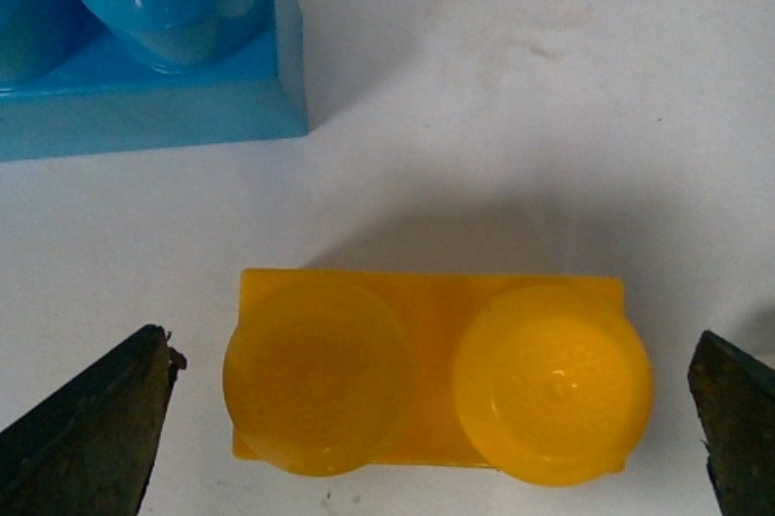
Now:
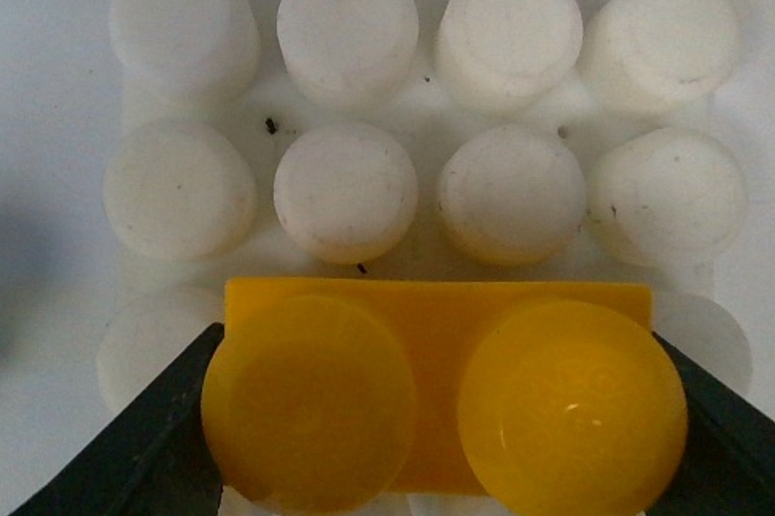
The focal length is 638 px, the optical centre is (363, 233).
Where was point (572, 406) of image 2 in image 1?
moved
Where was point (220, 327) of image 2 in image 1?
on the gripper
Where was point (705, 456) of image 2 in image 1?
on the gripper
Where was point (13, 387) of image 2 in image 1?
out of view
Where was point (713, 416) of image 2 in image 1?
on the gripper
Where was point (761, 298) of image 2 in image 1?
out of view
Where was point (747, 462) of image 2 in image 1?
on the gripper
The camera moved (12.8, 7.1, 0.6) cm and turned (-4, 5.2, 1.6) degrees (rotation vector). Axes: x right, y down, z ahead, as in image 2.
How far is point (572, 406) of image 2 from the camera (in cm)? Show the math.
In image 1: it moved, so can't triangulate
Estimated depth: about 7.1 cm
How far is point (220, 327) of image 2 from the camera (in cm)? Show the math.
In image 1: it moves with the camera, so can't triangulate
Estimated depth: about 9.7 cm
